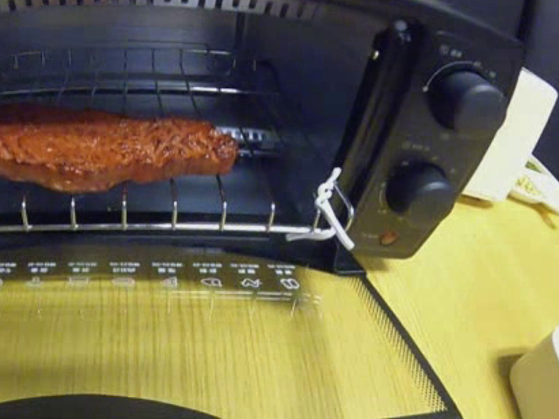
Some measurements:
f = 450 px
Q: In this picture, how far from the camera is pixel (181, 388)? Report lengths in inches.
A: 7.7 inches
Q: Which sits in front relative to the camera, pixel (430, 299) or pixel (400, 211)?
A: pixel (400, 211)
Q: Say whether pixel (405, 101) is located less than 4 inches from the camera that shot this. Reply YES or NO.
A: NO
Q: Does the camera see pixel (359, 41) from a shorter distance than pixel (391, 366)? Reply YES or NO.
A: YES
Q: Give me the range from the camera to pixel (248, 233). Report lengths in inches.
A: 9.6 inches
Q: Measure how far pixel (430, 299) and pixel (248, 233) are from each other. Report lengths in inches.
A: 5.5 inches
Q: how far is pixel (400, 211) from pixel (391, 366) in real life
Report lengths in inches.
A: 3.9 inches
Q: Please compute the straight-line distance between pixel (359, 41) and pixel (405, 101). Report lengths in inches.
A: 1.5 inches
